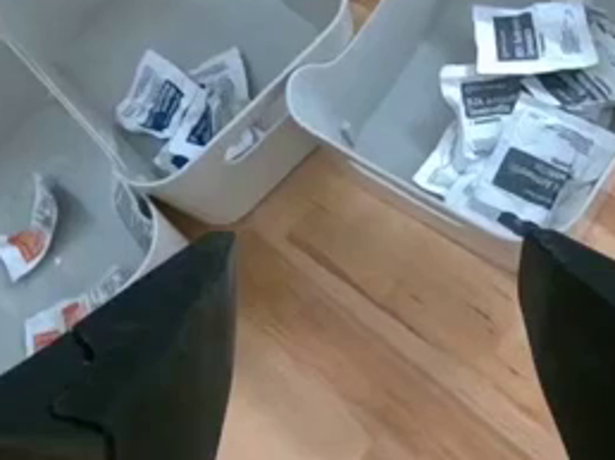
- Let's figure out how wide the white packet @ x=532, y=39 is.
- about 5.6 centimetres
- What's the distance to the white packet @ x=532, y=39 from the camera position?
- about 38.5 centimetres
